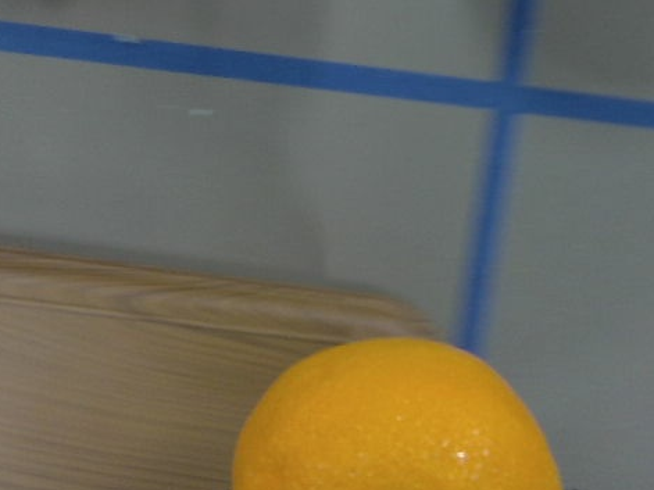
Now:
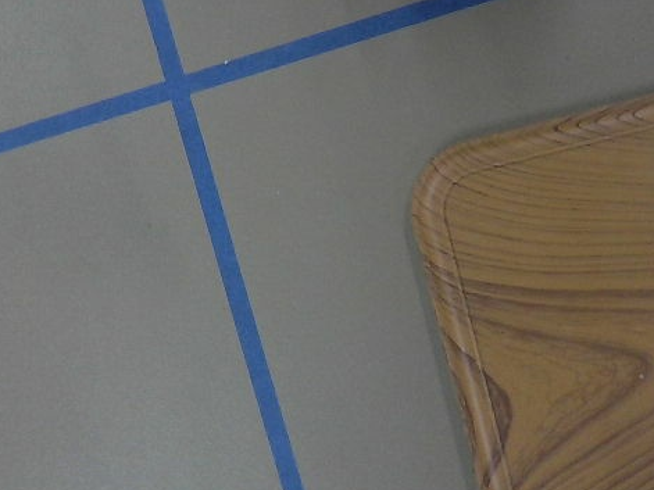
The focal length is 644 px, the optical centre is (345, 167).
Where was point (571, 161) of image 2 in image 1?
out of view
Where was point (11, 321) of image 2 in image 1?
out of view
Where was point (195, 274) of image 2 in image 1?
out of view
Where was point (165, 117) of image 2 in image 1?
out of view
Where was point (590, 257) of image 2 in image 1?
out of view
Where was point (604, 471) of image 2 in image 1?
out of view
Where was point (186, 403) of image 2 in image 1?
out of view
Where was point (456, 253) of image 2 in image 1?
out of view
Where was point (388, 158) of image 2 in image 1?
out of view
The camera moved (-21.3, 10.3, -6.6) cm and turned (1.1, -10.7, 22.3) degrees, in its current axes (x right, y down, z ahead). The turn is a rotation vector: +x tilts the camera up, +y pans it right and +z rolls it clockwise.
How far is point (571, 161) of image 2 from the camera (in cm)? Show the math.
Match in image 1: out of view, so can't triangulate
Depth ≈ 28.9 cm
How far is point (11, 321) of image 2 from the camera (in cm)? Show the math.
Match in image 1: out of view, so can't triangulate
Depth ≈ 32.6 cm
